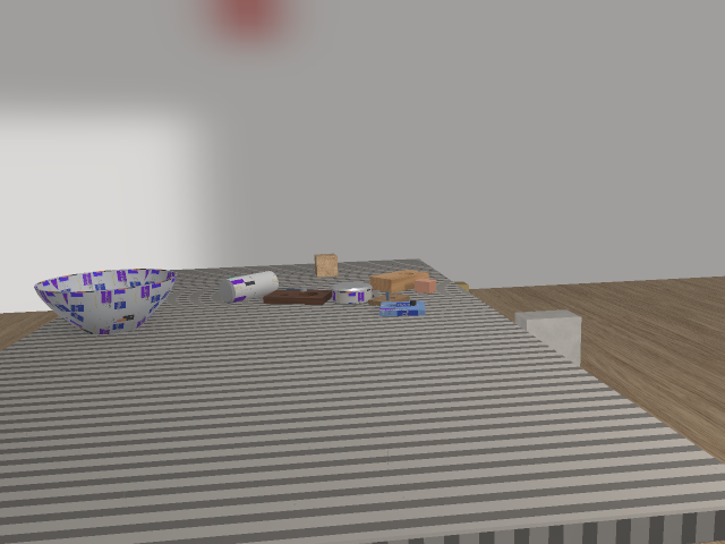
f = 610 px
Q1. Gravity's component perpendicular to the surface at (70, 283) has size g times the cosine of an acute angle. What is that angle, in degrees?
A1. About 64°.

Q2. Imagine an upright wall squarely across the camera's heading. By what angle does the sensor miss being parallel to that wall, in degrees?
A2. About 9°.

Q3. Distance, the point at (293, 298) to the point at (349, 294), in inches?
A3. About 4.8 inches.

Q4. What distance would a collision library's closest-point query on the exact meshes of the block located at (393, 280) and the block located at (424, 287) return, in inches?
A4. About 1.1 inches.

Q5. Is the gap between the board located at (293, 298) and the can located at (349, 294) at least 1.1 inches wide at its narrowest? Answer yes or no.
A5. No.

